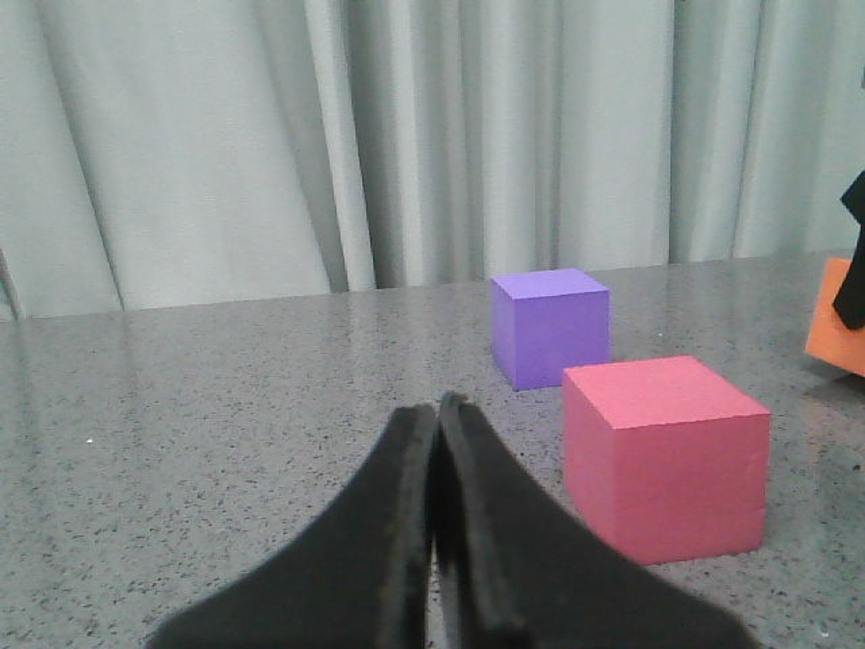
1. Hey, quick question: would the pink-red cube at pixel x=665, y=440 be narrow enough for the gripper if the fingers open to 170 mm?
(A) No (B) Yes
(B) Yes
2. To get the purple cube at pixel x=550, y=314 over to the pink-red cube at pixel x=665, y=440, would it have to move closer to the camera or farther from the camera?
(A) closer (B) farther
(A) closer
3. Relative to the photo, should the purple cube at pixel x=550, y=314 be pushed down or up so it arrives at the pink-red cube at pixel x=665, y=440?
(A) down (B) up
(A) down
